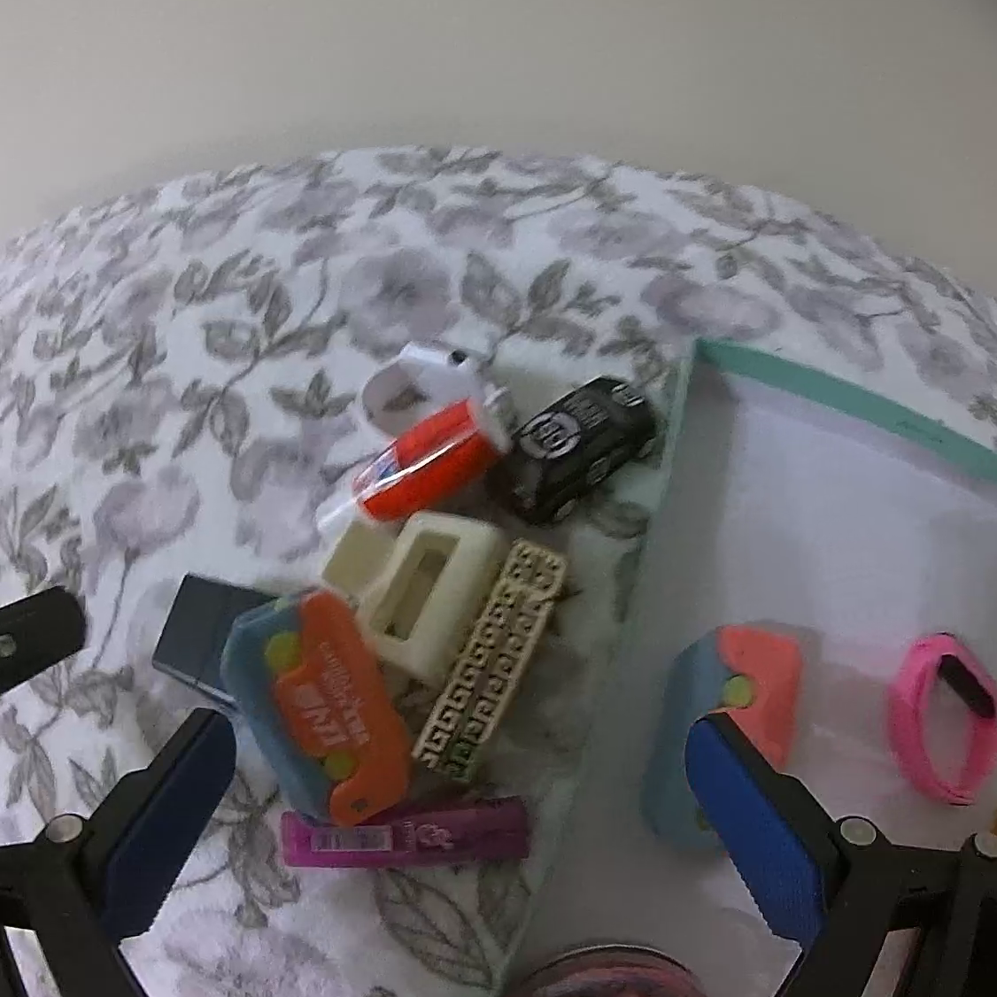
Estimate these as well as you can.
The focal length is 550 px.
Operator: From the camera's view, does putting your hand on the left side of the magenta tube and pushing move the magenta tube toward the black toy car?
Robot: Yes
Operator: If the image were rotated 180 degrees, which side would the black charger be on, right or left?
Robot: Right
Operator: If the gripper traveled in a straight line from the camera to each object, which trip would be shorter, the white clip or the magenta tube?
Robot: The magenta tube
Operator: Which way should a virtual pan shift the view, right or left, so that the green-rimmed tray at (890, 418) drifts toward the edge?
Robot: Left
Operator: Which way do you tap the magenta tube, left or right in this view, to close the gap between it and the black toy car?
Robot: Right
